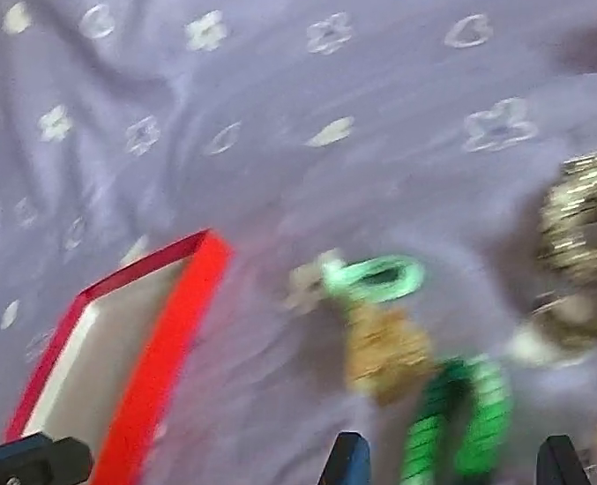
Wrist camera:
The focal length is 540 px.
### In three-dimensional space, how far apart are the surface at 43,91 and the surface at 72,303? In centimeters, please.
about 30.0 cm

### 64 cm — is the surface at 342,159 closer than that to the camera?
yes

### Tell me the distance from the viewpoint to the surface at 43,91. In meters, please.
about 0.632 m

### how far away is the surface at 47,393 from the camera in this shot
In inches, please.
about 17.9 in

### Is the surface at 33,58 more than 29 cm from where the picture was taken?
yes

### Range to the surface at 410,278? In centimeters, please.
about 25.2 cm

